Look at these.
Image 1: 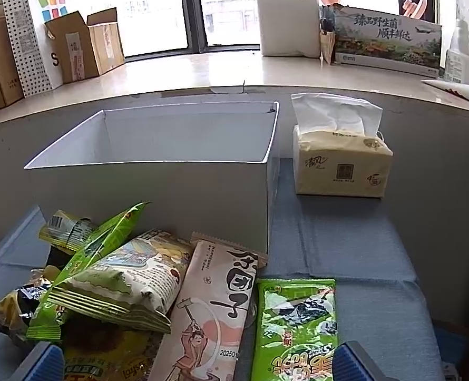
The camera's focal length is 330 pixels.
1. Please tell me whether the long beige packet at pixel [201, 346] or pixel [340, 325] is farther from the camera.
Pixel [340, 325].
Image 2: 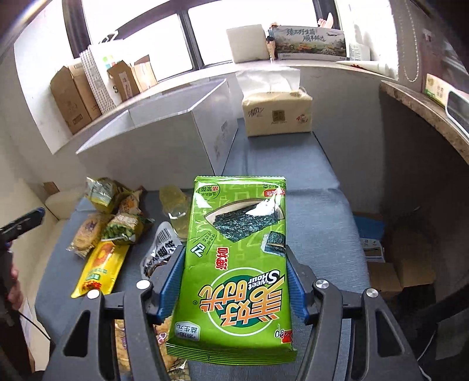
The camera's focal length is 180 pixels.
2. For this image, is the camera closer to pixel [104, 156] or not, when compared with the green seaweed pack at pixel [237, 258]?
No.
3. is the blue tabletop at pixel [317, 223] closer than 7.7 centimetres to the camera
No.
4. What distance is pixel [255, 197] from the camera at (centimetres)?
13.1 centimetres.
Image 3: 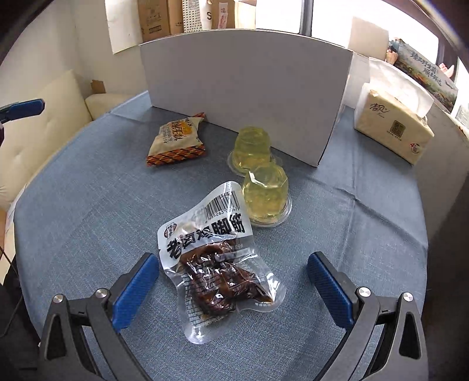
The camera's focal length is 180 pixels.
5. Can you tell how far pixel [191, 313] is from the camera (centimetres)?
9.2 centimetres.
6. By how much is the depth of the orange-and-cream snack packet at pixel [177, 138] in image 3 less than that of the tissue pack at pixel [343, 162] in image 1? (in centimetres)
26.0 centimetres.
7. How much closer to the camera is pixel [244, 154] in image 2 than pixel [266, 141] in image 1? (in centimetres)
17.0 centimetres.
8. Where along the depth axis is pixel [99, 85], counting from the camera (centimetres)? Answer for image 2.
55.9 centimetres.
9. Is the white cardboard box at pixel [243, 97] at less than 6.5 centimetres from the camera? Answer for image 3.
No.
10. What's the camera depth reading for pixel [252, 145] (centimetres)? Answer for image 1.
48.6 centimetres.
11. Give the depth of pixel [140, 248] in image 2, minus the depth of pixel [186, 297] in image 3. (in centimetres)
12.5 centimetres.
